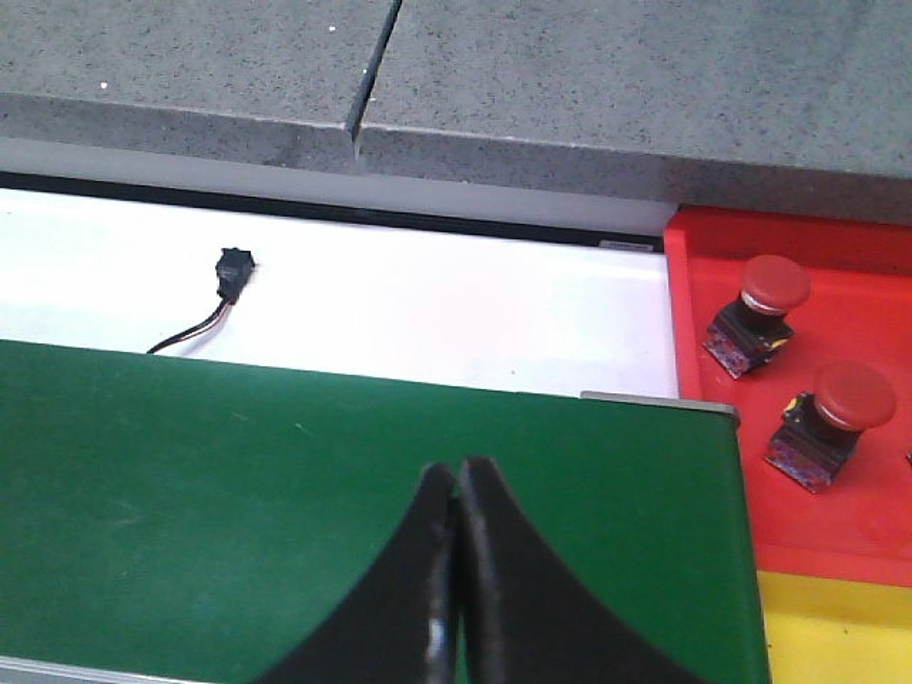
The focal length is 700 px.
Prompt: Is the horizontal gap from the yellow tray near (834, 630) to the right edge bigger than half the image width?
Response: No.

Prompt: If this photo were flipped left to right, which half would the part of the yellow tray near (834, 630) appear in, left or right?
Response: Left.

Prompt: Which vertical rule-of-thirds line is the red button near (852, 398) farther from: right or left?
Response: Left.

